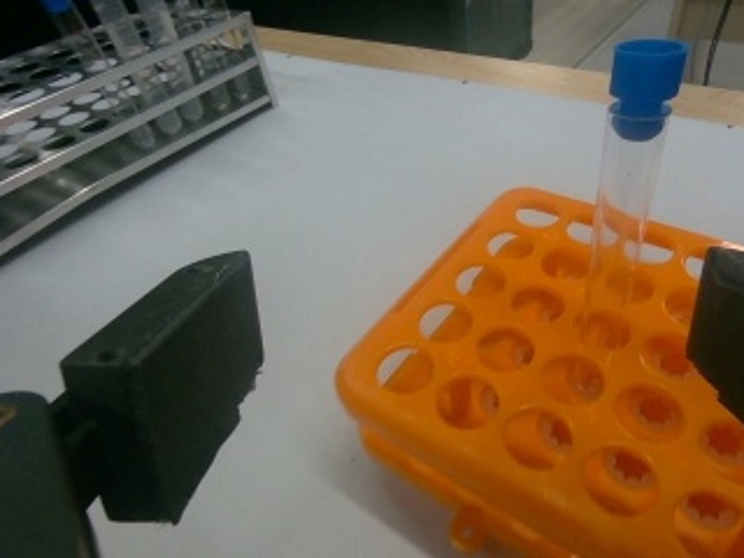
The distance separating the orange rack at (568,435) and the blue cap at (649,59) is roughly 95 mm.
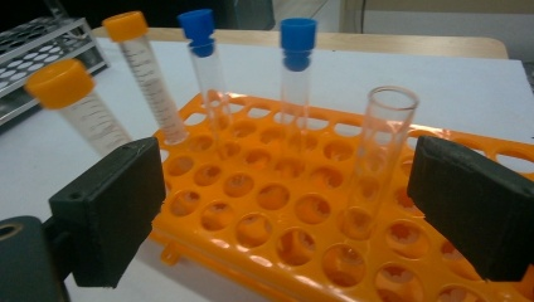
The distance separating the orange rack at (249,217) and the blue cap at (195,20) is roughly 101 mm.
